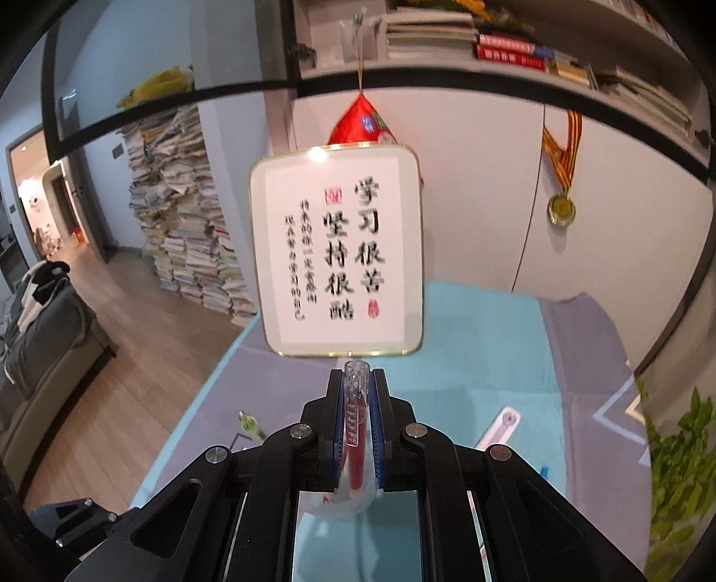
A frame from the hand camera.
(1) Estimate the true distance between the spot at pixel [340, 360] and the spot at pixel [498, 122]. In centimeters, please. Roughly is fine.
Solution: 49
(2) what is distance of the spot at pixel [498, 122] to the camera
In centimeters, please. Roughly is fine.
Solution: 37
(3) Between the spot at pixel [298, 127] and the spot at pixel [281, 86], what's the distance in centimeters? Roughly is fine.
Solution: 11
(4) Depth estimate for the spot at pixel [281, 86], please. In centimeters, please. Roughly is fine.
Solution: 43
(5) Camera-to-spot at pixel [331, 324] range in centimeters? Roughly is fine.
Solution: 32
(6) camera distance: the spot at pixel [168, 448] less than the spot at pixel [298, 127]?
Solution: Yes
